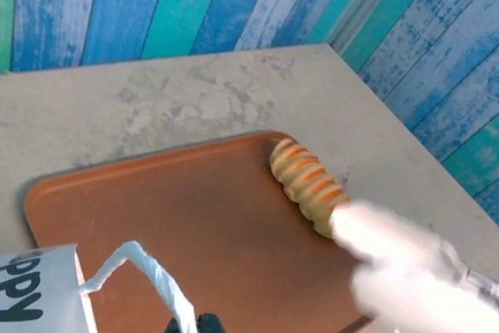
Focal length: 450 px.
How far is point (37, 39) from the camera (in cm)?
53.9
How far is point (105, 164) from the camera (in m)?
0.497
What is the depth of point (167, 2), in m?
0.609
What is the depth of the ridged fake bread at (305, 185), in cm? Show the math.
Actual span ≈ 5.9 cm
Endpoints: (289, 199), (325, 169)
Apparent span = √((325 - 289)² + (199 - 169)²) = 47 px
Depth = focal length × actual span / apparent span = 450 × 5.9 / 47 = 56.5 cm
